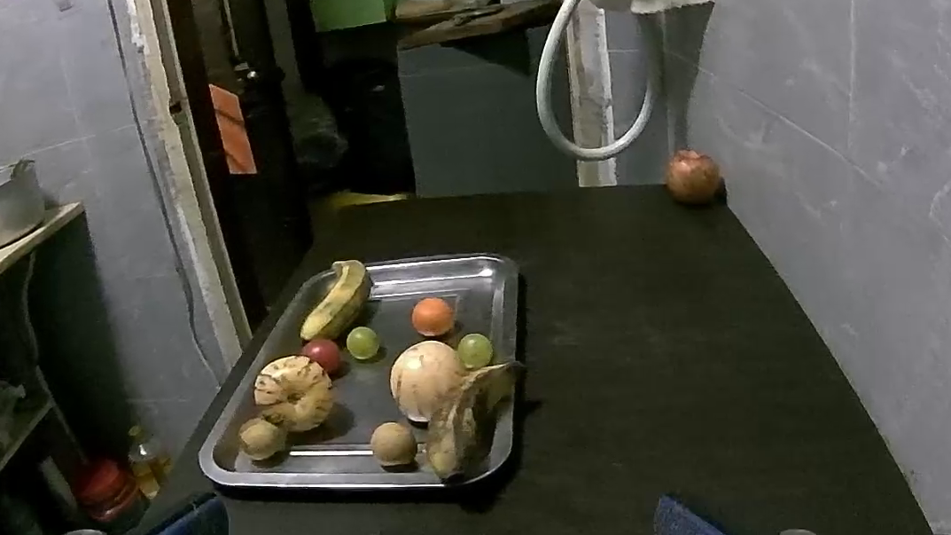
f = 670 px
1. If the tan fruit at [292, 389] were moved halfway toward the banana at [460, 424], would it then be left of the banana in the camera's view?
Yes.
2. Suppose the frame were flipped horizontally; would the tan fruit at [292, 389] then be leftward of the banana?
No.
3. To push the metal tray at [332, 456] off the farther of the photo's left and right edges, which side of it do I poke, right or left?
Left.
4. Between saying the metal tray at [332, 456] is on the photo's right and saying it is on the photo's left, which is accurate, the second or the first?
The second.
